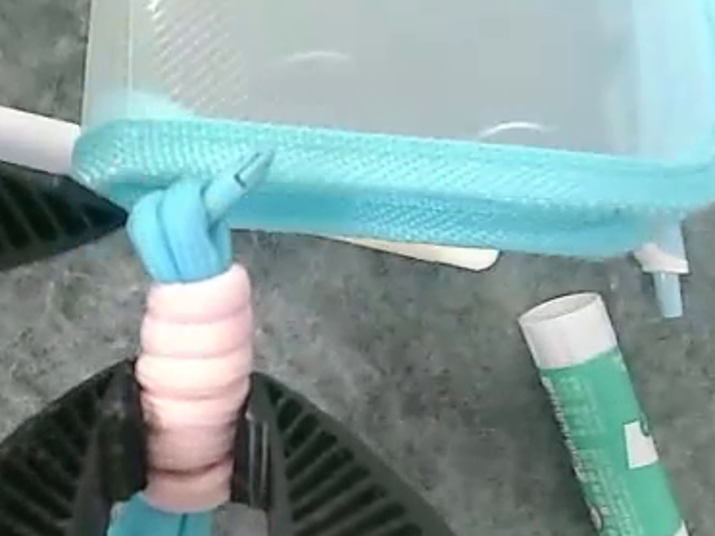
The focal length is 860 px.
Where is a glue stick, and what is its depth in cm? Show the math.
Pixel: (610, 450)
Edges: (576, 478), (656, 449)
Size in pixels = √((656 − 576)² + (478 − 449)²) = 85 px
Actual size ≈ 1.9 cm
Distance = focal length × actual size / size in pixels = 860 × 1.9 / 85 = 19.2 cm
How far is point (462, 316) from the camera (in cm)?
21.8
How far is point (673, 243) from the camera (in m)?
0.22
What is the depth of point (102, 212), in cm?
12.4
